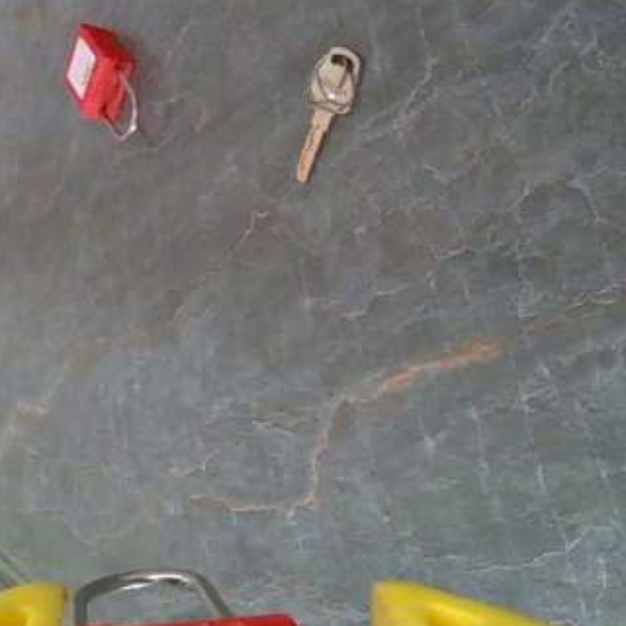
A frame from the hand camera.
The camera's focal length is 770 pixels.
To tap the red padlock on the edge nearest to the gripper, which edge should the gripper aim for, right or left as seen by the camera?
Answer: right
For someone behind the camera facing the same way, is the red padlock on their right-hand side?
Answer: no
